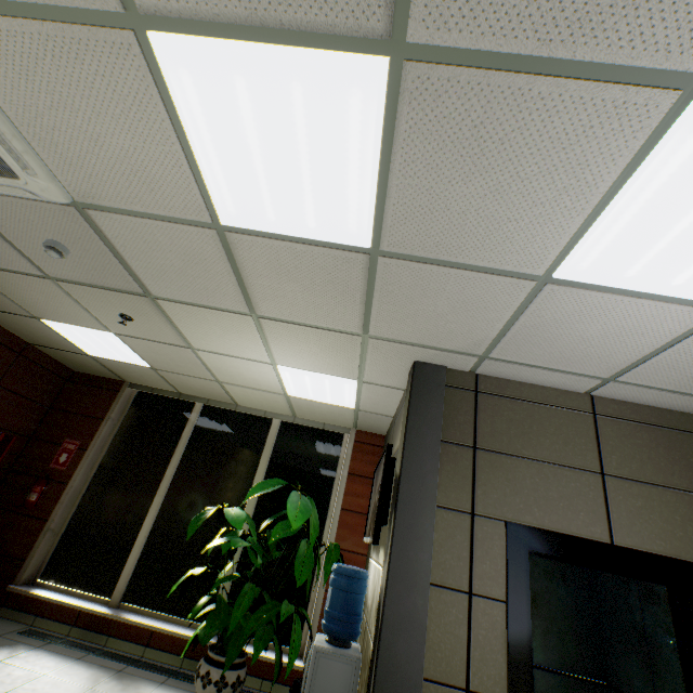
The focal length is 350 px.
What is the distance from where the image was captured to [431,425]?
2893 millimetres

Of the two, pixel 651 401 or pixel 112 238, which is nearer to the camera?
pixel 112 238

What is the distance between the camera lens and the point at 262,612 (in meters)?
3.69

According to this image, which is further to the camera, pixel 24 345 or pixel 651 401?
pixel 24 345

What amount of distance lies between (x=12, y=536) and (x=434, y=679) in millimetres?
5910

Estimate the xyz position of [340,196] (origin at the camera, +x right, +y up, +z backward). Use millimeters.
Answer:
(-31, 783, -1810)

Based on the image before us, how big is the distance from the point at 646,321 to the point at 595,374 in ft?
2.45

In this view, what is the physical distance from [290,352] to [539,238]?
247 centimetres

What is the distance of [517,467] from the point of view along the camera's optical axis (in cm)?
277

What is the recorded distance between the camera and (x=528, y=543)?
2.49 m

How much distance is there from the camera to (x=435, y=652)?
222 cm

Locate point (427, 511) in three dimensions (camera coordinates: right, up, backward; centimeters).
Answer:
(60, -123, -258)

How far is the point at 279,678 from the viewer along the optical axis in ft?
13.7

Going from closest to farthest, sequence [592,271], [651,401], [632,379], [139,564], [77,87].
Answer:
[77,87] < [592,271] < [632,379] < [651,401] < [139,564]

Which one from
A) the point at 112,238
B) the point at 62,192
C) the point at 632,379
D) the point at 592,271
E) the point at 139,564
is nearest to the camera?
the point at 592,271

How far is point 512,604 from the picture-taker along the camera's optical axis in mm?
2314

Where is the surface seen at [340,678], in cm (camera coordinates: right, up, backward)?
(-4, -231, -241)

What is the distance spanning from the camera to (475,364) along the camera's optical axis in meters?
3.05

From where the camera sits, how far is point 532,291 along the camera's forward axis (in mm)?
2141

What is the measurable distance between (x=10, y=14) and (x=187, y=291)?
179cm

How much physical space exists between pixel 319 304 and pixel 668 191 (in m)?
2.03

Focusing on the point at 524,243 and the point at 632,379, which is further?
the point at 632,379

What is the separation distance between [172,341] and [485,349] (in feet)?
11.0
